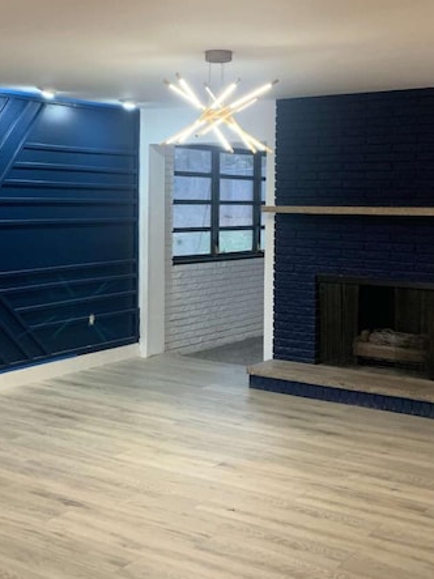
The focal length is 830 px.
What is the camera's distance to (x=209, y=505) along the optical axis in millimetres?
4151

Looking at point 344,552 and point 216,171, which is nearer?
point 344,552

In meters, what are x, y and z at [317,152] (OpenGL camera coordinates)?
(0.81, 1.12, -6.77)

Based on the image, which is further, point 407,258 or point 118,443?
point 407,258

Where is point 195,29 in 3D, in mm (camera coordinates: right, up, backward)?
(-97, 1200, -3760)

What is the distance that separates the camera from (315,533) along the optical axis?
387cm

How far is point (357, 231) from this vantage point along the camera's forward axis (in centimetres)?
665

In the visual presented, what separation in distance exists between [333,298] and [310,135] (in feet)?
4.41

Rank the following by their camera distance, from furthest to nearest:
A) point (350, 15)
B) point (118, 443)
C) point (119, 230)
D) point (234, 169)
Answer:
point (234, 169) → point (119, 230) → point (118, 443) → point (350, 15)

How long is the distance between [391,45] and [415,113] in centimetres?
205

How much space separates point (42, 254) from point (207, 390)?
5.60 ft

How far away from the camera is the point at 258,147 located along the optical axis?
481cm

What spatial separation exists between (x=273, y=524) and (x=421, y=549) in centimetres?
64

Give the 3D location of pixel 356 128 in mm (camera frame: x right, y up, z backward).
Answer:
(1082, 1260, -6537)

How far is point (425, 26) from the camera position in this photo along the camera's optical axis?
12.6ft

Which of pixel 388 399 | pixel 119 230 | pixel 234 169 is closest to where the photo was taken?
pixel 388 399

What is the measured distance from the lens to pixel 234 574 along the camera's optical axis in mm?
3428

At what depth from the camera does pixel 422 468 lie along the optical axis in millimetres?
4845

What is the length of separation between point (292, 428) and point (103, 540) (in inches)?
84.8

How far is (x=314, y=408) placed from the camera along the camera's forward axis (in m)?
6.13

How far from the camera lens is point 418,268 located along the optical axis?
21.0 ft

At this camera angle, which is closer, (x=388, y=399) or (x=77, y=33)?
(x=77, y=33)

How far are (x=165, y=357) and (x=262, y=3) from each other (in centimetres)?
495
